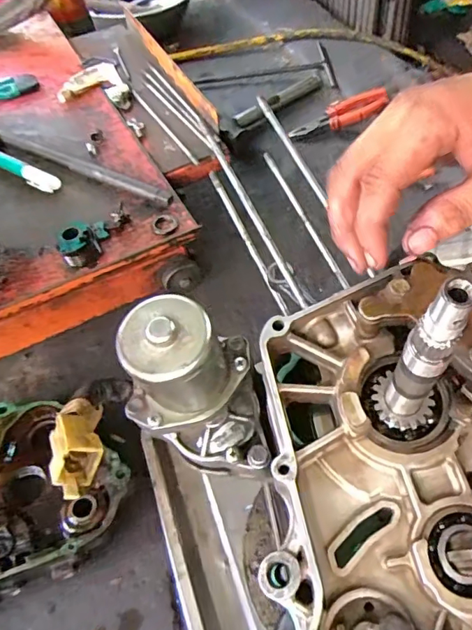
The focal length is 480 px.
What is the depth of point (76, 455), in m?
0.227
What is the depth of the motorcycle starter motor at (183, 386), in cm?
27.5
